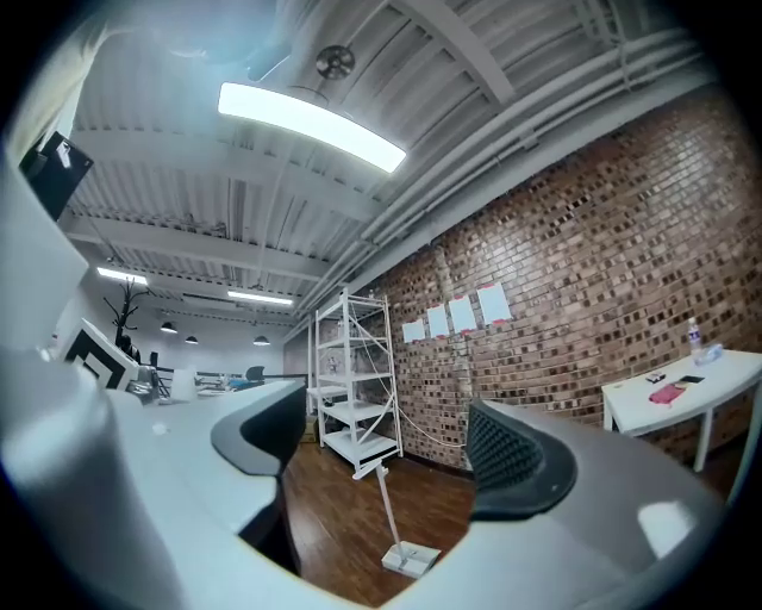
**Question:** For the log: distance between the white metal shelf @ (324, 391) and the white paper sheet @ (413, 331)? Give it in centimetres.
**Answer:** 181.3 centimeters

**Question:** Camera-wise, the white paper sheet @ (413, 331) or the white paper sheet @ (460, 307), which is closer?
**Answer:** the white paper sheet @ (460, 307)

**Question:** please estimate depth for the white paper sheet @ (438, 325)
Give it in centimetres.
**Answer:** 168.6 centimeters

